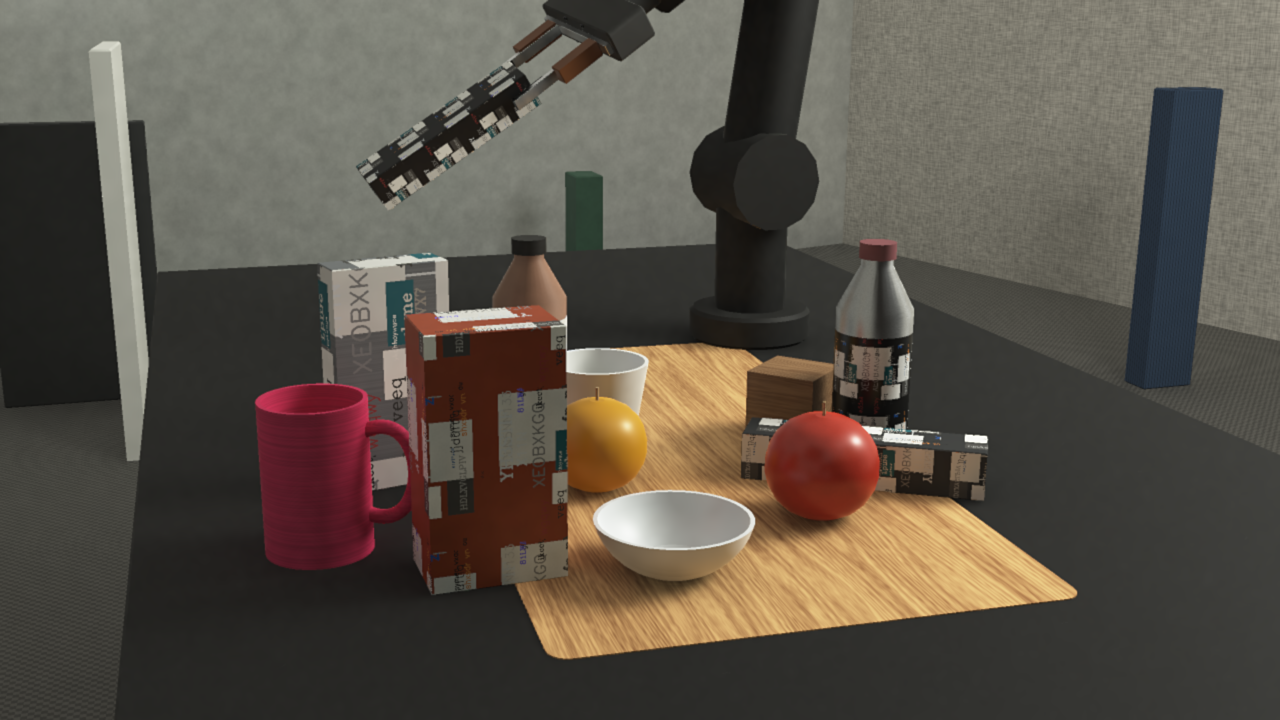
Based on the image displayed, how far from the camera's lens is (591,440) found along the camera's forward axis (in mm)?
1028

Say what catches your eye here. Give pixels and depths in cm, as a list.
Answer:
- box [446,136]: 134.3 cm
- bowl [673,530]: 96.3 cm

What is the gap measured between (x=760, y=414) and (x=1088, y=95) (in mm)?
4007

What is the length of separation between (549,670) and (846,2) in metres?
5.238

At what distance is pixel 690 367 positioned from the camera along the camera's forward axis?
1.425 meters

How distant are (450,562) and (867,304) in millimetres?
413

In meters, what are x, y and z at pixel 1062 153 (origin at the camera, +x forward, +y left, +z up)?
(4.915, -1.506, 0.736)

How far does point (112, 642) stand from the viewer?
2.268m

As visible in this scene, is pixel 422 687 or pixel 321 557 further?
pixel 321 557

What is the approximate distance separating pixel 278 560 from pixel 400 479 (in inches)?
6.52

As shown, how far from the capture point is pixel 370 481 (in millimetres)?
945

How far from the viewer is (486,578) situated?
0.892 m

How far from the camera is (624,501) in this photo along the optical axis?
3.142 ft

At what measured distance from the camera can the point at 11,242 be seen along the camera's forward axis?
11.267 feet

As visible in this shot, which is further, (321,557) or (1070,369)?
(1070,369)

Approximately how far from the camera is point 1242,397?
12.146 ft

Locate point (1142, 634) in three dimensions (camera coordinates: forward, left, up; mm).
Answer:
(837, -305, -167)

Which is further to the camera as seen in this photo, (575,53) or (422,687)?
(575,53)
